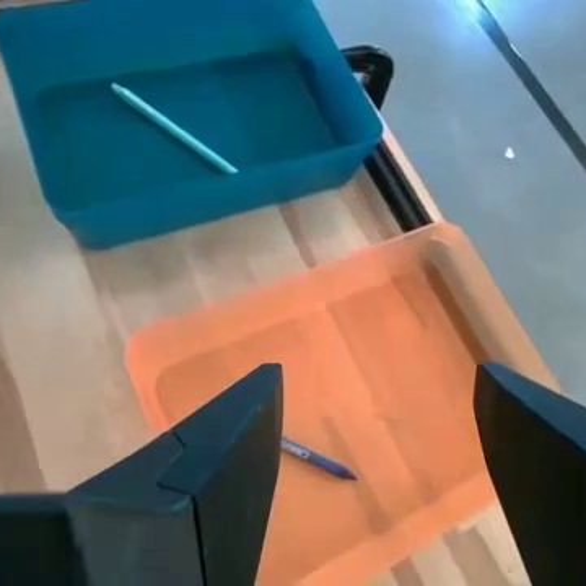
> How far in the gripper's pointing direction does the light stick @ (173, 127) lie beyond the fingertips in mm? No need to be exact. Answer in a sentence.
In the gripper's forward direction, the gap from the tips to the light stick @ (173, 127) measures 375 mm.
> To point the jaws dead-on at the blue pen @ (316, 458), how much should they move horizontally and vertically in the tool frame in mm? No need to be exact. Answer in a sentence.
The lateral and vertical move bringing the gripper in line with the blue pen @ (316, 458) is 25 mm to the left and 182 mm down.
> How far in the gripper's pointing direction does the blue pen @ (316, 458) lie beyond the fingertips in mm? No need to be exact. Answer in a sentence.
Measured along the approach axis, the fingertips are short of the blue pen @ (316, 458) by 210 mm.
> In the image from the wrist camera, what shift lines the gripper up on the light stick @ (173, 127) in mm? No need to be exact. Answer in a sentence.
Getting the TCP in line with the light stick @ (173, 127) takes 151 mm to the left and 30 mm up.
